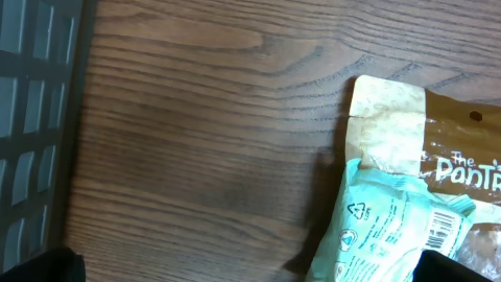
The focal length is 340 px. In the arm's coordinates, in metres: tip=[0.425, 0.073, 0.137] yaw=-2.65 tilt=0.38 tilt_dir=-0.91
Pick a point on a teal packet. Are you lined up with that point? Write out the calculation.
Teal packet: at (391, 222)
Going straight down, the gripper lands at: (253, 178)
Gap right in the image ≈ 0.074 m
Gap up in the image ≈ -0.014 m
Image right, in the arm's axes = (cos(yaw), sin(yaw)) = (cos(-2.65), sin(-2.65)) = (-0.882, -0.472)
Image up, in the arm's axes = (-sin(yaw), cos(yaw)) = (0.472, -0.882)
Move = gap right × image right + gap up × image up = 0.074 × (-0.882, -0.472) + (-0.014) × (0.472, -0.882) = (-0.072, -0.023) m
New position = tip + move = (0.425, 0.073) + (-0.072, -0.023) = (0.353, 0.050) m
Distance to move = √((-0.072)² + (-0.023)²) = 0.076 m
Lined up (within 0.02 m)? 0.076 ≥ 0.02, so no
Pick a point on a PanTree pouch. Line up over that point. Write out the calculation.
PanTree pouch: at (486, 151)
Going straight down, the gripper lands at: (253, 178)
Gap right in the image ≈ 0.136 m
Gap up in the image ≈ 0.023 m
Image right, in the arm's axes = (cos(yaw), sin(yaw)) = (cos(-2.65), sin(-2.65)) = (-0.882, -0.472)
Image up, in the arm's axes = (-sin(yaw), cos(yaw)) = (0.472, -0.882)
Move = gap right × image right + gap up × image up = 0.136 × (-0.882, -0.472) + 0.023 × (0.472, -0.882) = (-0.109, -0.084) m
New position = tip + move = (0.425, 0.073) + (-0.109, -0.084) = (0.316, -0.011) m
Distance to move = √((-0.109)² + (-0.084)²) = 0.138 m
Lined up to begin with (within 0.02 m)? 0.138 ≥ 0.02, so no
